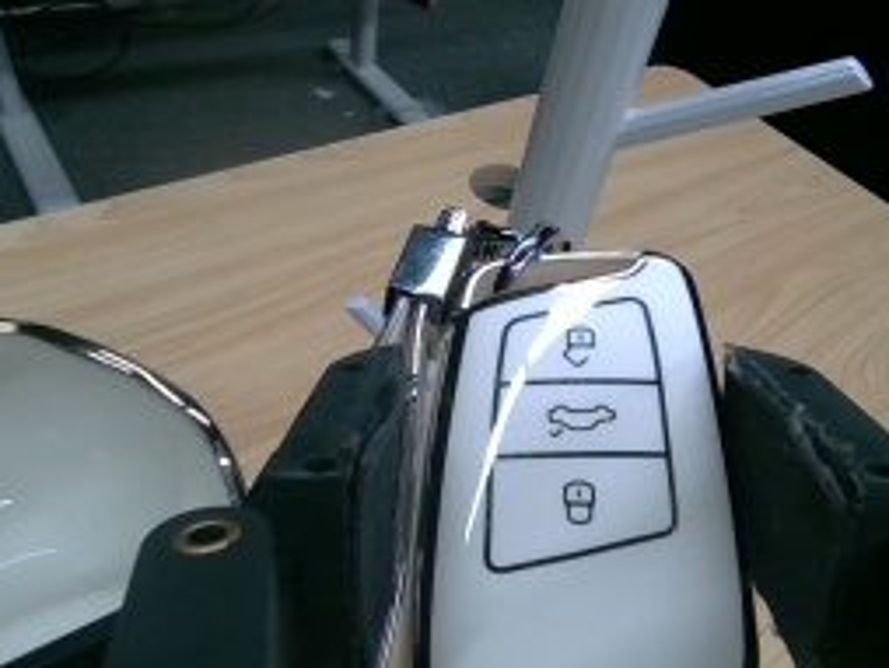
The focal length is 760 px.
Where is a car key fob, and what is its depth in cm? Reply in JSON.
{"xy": [586, 645], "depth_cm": 8.3}
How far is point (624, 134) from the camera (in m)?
0.16
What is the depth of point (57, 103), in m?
1.64
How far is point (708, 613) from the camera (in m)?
0.08
